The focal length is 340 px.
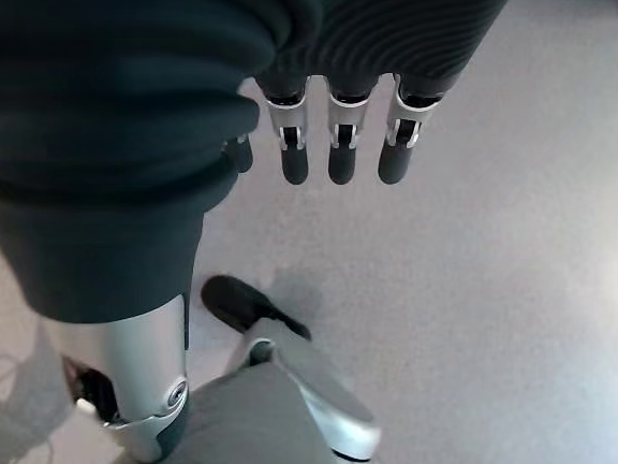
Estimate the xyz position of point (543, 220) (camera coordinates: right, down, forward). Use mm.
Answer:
(469, -21, 686)

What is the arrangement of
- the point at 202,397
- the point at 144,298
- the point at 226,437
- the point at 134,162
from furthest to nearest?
the point at 202,397
the point at 226,437
the point at 144,298
the point at 134,162

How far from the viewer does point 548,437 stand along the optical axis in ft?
2.011

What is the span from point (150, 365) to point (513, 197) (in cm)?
75.0

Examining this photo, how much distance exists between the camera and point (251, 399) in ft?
0.743

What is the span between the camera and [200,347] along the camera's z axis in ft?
1.814

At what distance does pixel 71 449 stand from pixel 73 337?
0.574 meters

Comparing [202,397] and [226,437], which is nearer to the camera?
[226,437]

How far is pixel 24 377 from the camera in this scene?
0.490 metres

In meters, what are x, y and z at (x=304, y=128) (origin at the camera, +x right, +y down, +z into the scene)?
(-0.002, -0.051, 0.172)

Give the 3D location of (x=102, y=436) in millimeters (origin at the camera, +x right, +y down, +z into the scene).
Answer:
(-309, 307, 489)

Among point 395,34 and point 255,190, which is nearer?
point 395,34

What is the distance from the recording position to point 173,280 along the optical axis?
0.086 meters

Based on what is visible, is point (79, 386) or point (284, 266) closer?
point (79, 386)

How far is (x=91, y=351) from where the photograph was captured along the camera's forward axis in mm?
88

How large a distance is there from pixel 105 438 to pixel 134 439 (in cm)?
50.7

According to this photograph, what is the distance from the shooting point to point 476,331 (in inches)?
24.66

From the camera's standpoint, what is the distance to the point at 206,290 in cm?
56.0

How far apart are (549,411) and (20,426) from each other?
2.922 feet

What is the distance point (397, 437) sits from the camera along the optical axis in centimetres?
57.5

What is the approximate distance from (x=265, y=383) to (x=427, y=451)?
473mm

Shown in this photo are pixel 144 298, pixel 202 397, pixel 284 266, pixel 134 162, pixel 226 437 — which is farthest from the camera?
pixel 284 266

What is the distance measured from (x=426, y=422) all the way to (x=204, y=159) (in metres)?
0.665
